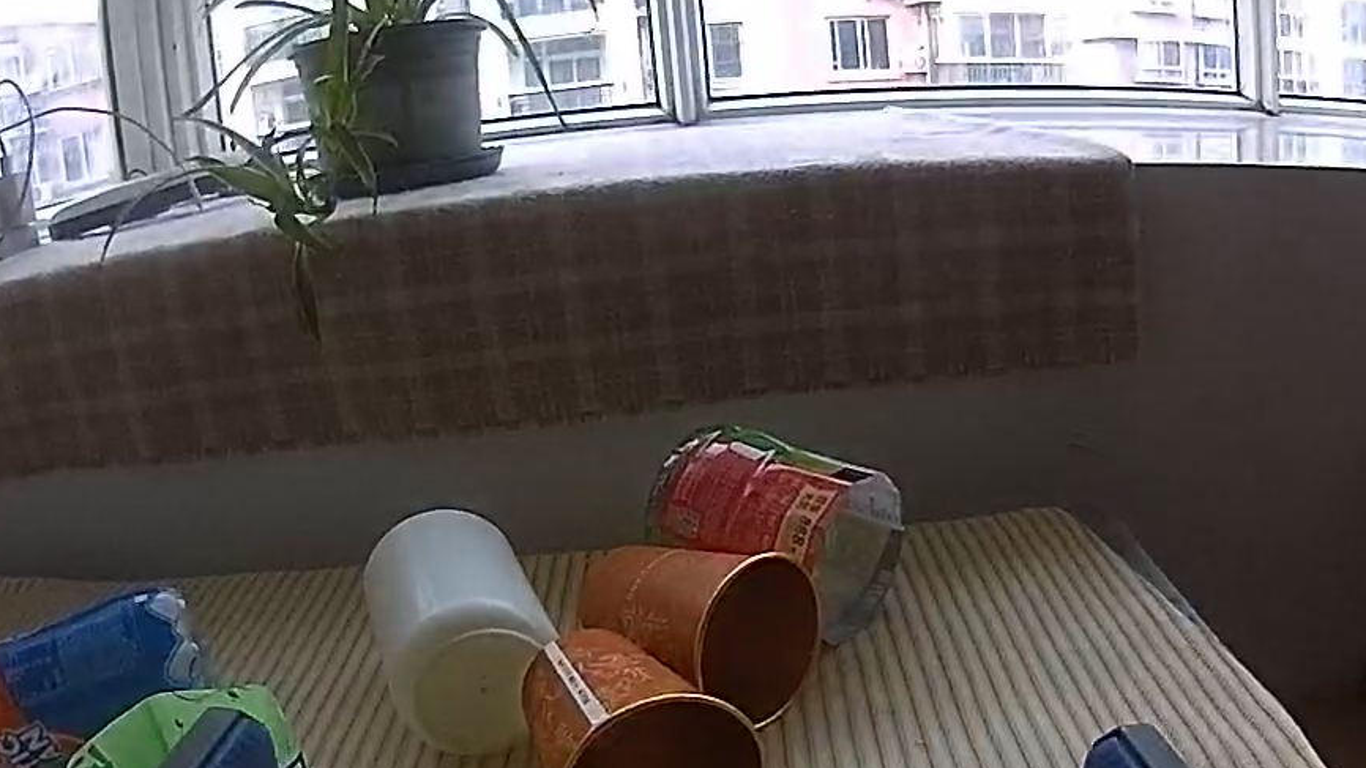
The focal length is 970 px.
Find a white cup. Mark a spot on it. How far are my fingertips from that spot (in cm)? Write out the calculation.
Where the fingertips would meet: at (675, 702), depth ≈ 12.9 cm
White cup: at (447, 593), depth ≈ 36.8 cm
Forward = object depth - fingertip depth = 36.8 - 12.9 = 23.9 cm
Right of the fingertips ≈ -8.6 cm
Down from the fingertips ≈ 2.5 cm
Straight-line distance = sqrt(forward^2 + right^2 + down^2) = sqrt(23.9^2 + (-8.6)^2 + 2.5^2) = 25.5 cm
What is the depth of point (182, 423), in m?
0.560
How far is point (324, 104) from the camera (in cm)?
49.8
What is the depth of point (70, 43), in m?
1.001
